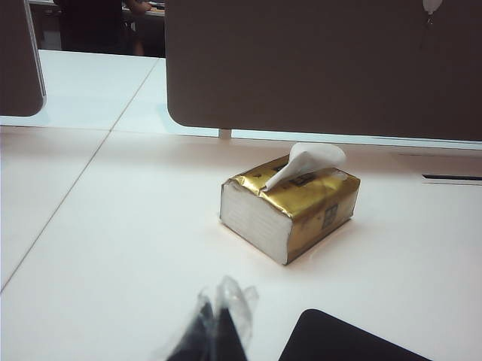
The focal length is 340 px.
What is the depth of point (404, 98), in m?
0.611
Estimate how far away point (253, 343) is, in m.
0.264
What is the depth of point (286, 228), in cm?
32.3
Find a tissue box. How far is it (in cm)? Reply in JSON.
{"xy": [283, 219], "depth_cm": 32.3}
